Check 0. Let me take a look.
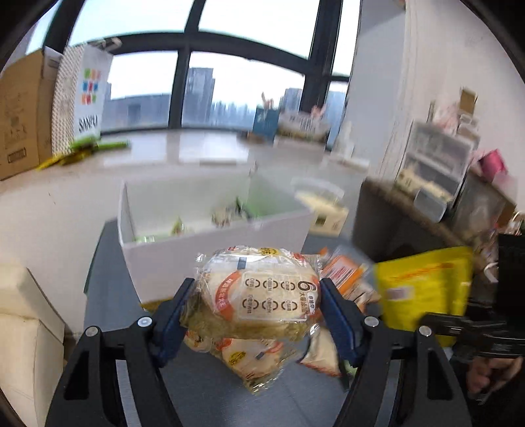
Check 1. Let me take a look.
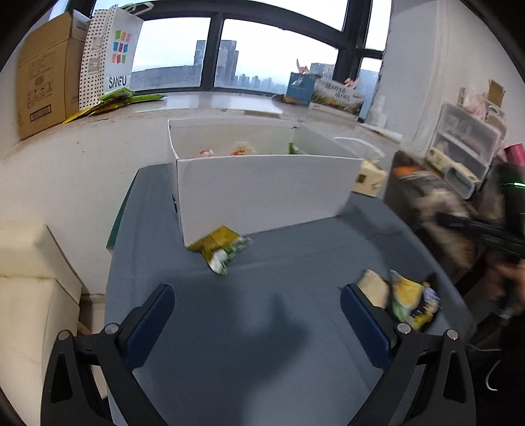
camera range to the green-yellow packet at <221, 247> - 0.226 m
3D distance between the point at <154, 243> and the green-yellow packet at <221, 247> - 0.099 m
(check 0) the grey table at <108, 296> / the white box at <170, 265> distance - 0.141 m
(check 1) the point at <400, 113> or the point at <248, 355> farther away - the point at <400, 113>
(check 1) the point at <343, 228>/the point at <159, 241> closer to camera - the point at <159, 241>
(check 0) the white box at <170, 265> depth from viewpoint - 0.221 m
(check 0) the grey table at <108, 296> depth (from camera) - 0.236 m
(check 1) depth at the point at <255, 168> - 0.215 m
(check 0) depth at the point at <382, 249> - 1.189 m
